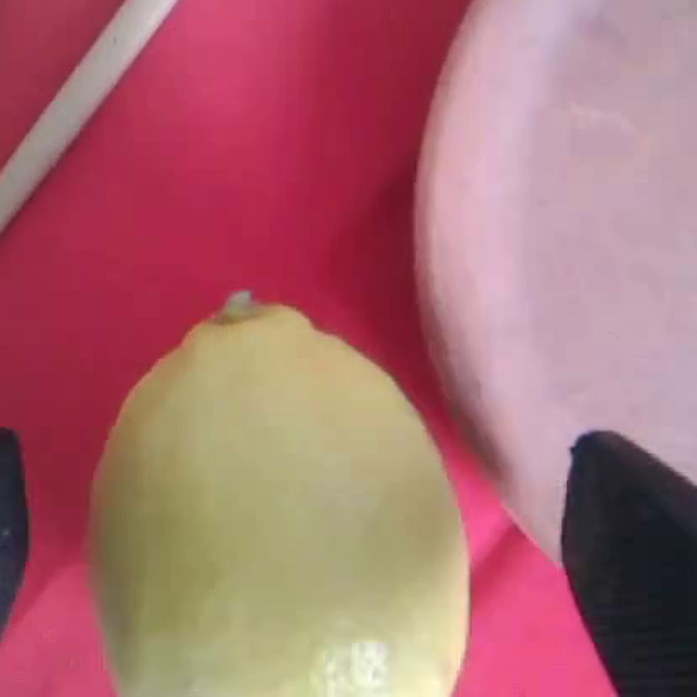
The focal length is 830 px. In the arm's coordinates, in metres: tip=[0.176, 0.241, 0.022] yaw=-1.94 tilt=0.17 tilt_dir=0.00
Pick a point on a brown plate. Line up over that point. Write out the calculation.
Brown plate: pixel (652, 190)
Spot straight below the gripper: (303, 492)
Gap right in the picture ≈ 0.055 m
Gap up in the picture ≈ 0.043 m
Picture right, in the arm's axes = (cos(yaw), sin(yaw)) = (cos(-1.94), sin(-1.94)) = (-0.361, -0.933)
Picture up, in the arm's axes = (-sin(yaw), cos(yaw)) = (0.933, -0.361)
Move = gap right * picture right + gap up * picture up = 0.055 * (-0.361, -0.933) + 0.043 * (0.933, -0.361) = (0.020, -0.067) m
New position = tip + move = (0.176, 0.241) + (0.020, -0.067) = (0.196, 0.174) m
Length of the move = sqrt(0.020^2 + (-0.067)^2) = 0.070 m
Lined up before moving (within 0.02 m)? 0.070 >= 0.02, so no
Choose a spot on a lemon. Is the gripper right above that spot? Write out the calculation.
Lemon: pixel (279, 511)
Spot straight below the gripper: (303, 492)
Gap right in the picture ≈ -0.002 m
Gap up in the picture ≈ 0.006 m, ignoring height (the point only appears below the landing spot because of the viewpoint)
Picture right, in the arm's axes = (cos(yaw), sin(yaw)) = (cos(-1.94), sin(-1.94)) = (-0.361, -0.933)
Picture up, in the arm's axes = (-sin(yaw), cos(yaw)) = (0.933, -0.361)
Move = gap right * picture right + gap up * picture up = -0.002 * (-0.361, -0.933) + 0.006 * (0.933, -0.361) = (0.006, 0.000) m
New position = tip + move = (0.176, 0.241) + (0.006, 0.000) = (0.182, 0.241) m
Length of the move = sqrt(0.006^2 + 0.000^2) = 0.006 m
Lined up (within 0.02 m)? 0.006 < 0.02, so yes
